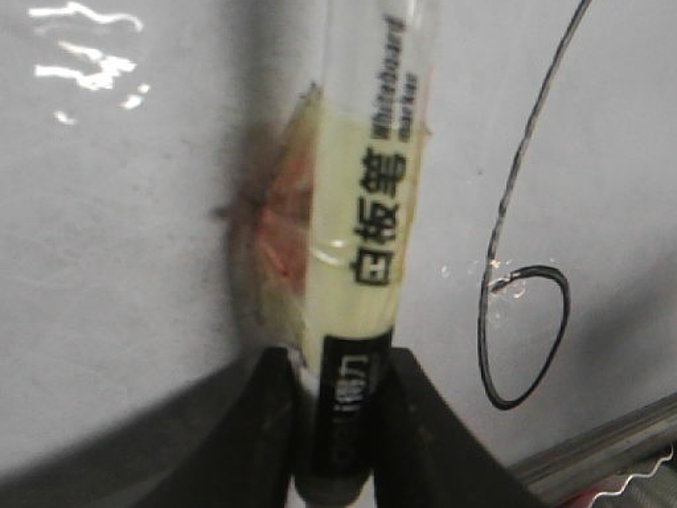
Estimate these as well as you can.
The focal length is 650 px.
[request] Let me check the distance from the surface at (28, 167) to the surface at (563, 68). Roughly is fine. Reply in plain English.
[reply] Roughly 11 centimeters in a straight line.
[request] Looking at this photo, is the surface at (107, 467) farther from the camera than the surface at (28, 167)? Reply YES or NO.
[reply] YES
[request] What's the depth of the surface at (467, 77) in this frame? Roughly is fine. Reply in plain English.
[reply] Roughly 13 centimeters.
[request] Please identify which of the surface at (189, 451) and the surface at (446, 398) is nearest the camera. Reply in plain English.
[reply] Looks like the surface at (189, 451).
[request] is the surface at (563, 68) further away than 30 centimeters from cam
Reply YES or NO.
[reply] NO
